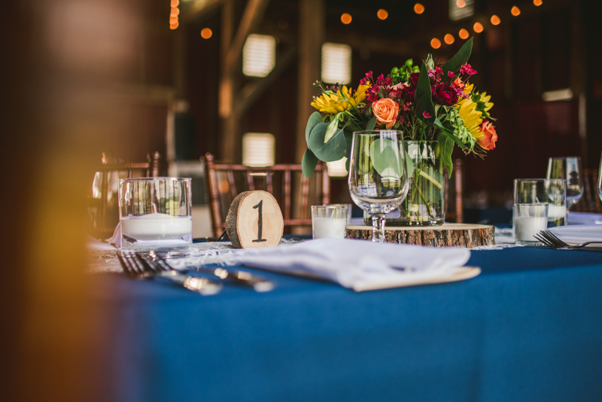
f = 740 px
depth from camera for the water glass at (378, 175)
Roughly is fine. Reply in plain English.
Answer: Close to 38 inches.
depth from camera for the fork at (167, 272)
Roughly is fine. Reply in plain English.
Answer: Close to 31 inches.
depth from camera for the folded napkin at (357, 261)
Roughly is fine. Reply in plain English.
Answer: Close to 30 inches.
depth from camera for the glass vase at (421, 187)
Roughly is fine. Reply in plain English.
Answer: Close to 46 inches.
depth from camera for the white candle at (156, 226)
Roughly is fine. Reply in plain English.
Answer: Close to 36 inches.
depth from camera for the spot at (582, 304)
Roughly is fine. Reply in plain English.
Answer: Close to 33 inches.
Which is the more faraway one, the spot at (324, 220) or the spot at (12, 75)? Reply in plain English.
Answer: Looks like the spot at (324, 220).
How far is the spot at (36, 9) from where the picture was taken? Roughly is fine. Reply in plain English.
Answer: I'd estimate 19 inches.
